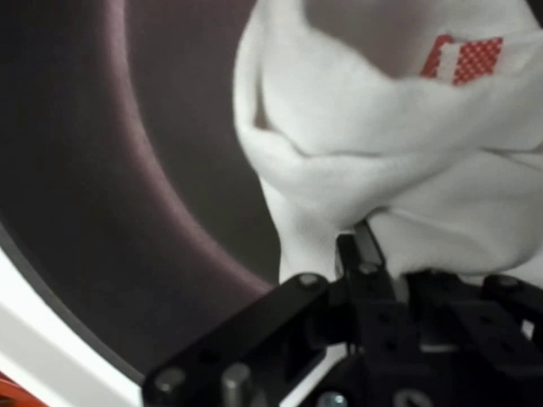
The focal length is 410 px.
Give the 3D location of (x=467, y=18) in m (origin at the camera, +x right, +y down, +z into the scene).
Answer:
(0.065, -0.062, 0.134)

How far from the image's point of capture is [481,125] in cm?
12.7

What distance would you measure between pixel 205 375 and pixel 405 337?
0.044 meters

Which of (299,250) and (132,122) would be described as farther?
(132,122)

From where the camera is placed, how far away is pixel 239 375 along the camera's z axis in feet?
0.282

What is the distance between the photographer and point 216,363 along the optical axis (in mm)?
88

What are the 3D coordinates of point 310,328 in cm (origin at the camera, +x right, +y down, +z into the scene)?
(1.1, 3.5, 11.5)

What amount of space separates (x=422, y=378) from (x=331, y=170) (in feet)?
0.245

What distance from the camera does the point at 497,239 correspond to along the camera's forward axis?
12.5cm

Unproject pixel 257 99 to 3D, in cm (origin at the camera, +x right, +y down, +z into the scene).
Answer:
(-0.5, -3.6, 14.5)

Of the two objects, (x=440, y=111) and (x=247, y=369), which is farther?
(x=440, y=111)

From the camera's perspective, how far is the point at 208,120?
17.9 cm

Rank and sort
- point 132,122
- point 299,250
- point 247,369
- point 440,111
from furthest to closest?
point 132,122
point 299,250
point 440,111
point 247,369

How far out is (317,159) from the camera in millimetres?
136

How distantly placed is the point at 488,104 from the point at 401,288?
6.3 centimetres

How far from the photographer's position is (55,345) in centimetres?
27.8

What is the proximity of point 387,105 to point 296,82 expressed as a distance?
0.102 feet

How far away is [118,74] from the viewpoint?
0.585 ft

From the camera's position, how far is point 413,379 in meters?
0.074

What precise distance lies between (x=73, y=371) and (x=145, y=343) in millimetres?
144

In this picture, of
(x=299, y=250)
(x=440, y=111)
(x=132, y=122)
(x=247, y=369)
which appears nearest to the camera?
(x=247, y=369)

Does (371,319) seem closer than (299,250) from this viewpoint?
Yes
